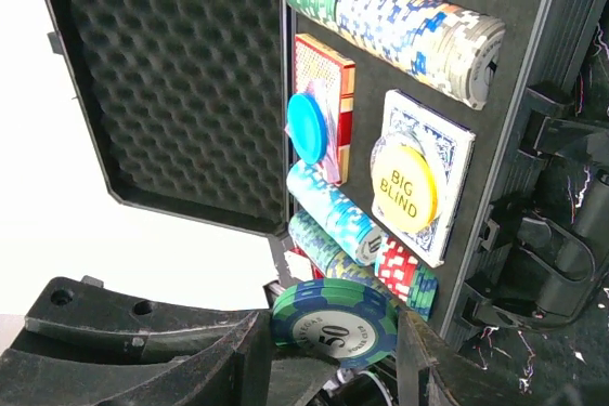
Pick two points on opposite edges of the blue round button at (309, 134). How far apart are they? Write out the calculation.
True size ≈ 5.0 cm
Edges: (296, 94), (318, 162)
Apparent size = √((318 - 296)² + (162 - 94)²) = 71 px
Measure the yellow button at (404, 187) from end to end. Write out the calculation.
True size ≈ 4.9 cm
Edges: (397, 145), (412, 231)
Apparent size = √((412 - 397)² + (231 - 145)²) = 87 px
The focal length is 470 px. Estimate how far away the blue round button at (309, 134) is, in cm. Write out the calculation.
Depth = focal length × true size / apparent size = 470 × 5.0 / 71 = 33.1 cm
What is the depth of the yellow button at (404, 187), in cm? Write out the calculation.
Depth = focal length × true size / apparent size = 470 × 4.9 / 87 = 26.5 cm
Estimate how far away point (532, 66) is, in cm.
19.9
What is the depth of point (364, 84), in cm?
29.6
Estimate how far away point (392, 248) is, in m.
0.330
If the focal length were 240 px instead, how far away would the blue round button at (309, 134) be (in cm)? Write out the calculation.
Depth = focal length × true size / apparent size = 240 × 5.0 / 71 = 16.9 cm
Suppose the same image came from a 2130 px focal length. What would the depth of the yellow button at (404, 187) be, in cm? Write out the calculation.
Depth = focal length × true size / apparent size = 2130 × 4.9 / 87 = 120.0 cm
